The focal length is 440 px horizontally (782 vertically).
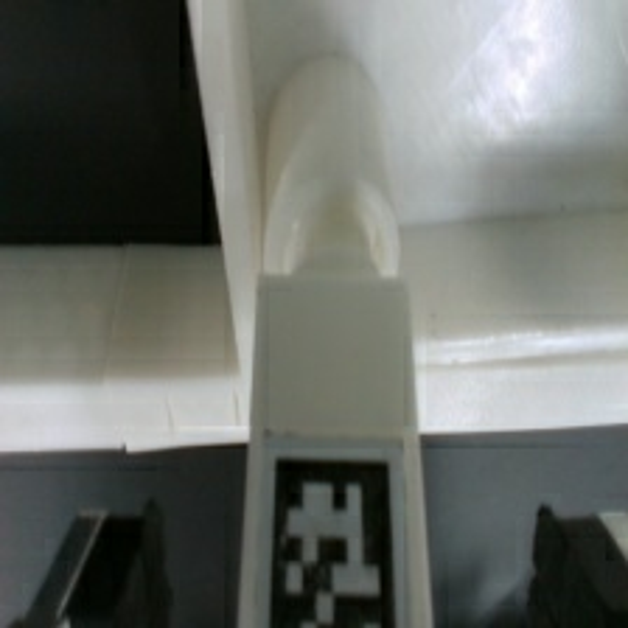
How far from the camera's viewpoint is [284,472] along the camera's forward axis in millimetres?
68

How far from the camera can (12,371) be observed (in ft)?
0.408

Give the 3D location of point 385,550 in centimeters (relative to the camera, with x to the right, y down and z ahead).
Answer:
(1.1, 2.3, 7.4)

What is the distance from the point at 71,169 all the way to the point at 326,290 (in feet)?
0.281

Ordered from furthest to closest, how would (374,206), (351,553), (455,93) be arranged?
1. (455,93)
2. (374,206)
3. (351,553)

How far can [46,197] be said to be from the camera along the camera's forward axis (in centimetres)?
13.2

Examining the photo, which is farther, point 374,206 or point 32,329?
point 32,329

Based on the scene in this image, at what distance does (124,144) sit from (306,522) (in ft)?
0.298

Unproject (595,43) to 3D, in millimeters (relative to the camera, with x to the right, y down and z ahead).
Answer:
(72, -39, 116)

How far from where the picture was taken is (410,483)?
78mm

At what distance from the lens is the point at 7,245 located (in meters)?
0.140

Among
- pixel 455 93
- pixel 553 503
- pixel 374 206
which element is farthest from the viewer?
pixel 553 503

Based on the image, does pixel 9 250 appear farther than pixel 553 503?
No

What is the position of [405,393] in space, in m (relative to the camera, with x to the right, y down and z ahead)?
(0.016, 0.009, 0.083)

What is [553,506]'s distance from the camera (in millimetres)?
248

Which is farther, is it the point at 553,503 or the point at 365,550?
the point at 553,503

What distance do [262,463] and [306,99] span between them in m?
0.057

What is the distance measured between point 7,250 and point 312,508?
0.407ft

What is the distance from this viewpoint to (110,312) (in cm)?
13.3

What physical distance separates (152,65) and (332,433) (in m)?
0.076

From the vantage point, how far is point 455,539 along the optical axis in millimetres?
261

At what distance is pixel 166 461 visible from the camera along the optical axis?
0.669ft
